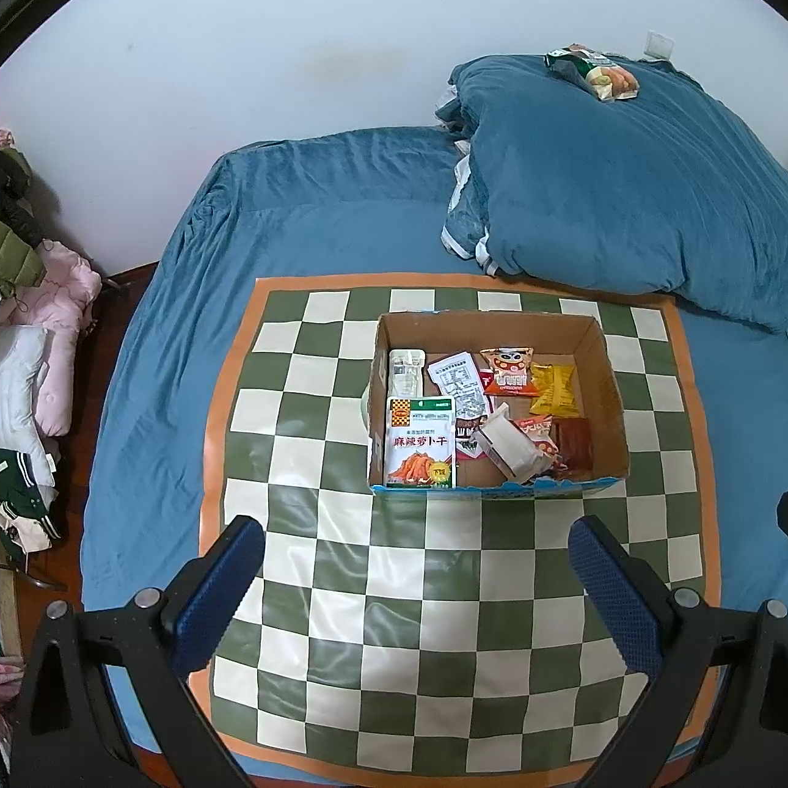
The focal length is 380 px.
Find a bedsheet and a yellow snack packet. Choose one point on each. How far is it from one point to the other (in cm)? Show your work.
Bedsheet: pixel (352, 201), depth ≈ 75.9 cm
Yellow snack packet: pixel (556, 378), depth ≈ 54.6 cm
Difference across the image ≈ 55.8 cm
Depth difference = 75.9 - 54.6 = 21.3 cm
Distance = sqrt(difference across the image^2 + depth difference^2) = sqrt(55.8^2 + 21.3^2) = 59.7 cm
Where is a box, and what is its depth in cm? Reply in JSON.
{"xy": [559, 336], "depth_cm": 56.0}
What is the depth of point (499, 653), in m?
0.430
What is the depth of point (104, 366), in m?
1.225
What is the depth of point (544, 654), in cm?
42.3
